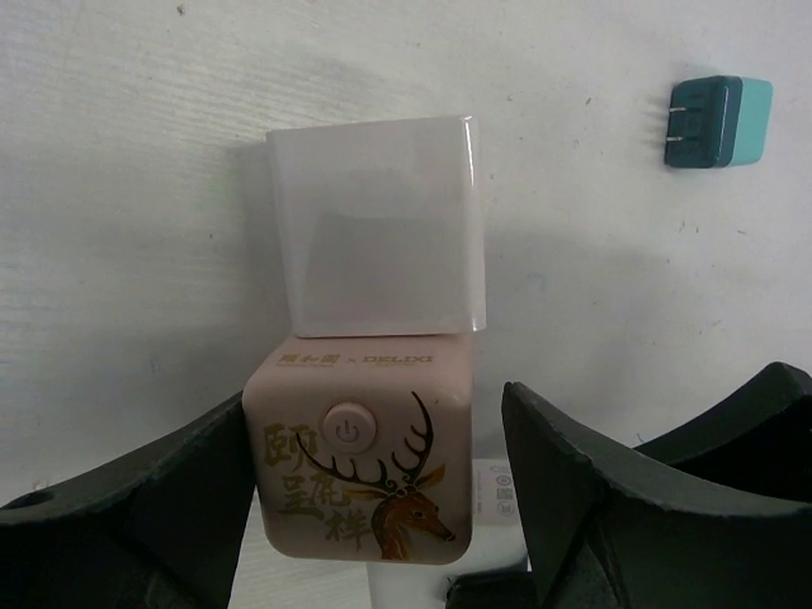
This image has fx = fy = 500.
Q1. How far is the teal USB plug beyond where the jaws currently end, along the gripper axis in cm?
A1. 13.4 centimetres

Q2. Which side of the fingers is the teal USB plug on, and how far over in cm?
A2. 14.8 centimetres right

